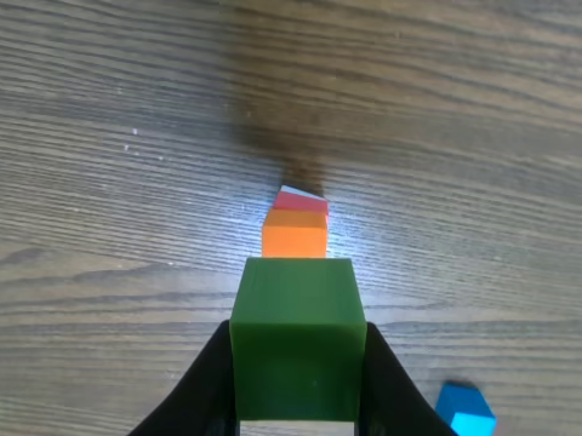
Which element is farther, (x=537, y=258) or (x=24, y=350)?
(x=24, y=350)

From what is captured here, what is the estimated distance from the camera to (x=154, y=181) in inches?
9.13

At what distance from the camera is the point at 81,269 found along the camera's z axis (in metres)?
0.249

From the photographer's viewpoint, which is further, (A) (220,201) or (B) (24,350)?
(B) (24,350)

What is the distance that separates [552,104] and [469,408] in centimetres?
18.4

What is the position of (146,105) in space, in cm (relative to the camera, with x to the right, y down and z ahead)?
(-8.0, -6.2, 22.1)

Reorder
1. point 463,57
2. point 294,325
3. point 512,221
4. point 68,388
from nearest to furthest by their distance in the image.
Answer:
point 294,325
point 463,57
point 512,221
point 68,388

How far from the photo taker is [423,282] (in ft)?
0.788

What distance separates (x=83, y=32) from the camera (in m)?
0.214

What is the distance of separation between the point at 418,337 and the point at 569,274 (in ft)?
0.317

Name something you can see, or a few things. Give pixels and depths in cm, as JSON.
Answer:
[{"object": "orange cube", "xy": [294, 236], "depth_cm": 16.8}, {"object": "green cube", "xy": [297, 333], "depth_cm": 7.6}, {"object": "blue cube", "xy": [463, 408], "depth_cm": 24.0}]

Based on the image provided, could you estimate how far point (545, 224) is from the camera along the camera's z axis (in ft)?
0.745

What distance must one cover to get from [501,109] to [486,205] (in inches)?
2.09

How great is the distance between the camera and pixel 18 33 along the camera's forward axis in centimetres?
21.6

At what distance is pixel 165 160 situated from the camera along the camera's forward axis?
22.8cm

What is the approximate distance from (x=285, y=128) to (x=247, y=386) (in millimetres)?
164

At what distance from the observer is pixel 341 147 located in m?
0.222

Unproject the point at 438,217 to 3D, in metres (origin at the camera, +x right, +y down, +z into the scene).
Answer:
(0.086, 0.000, 0.229)
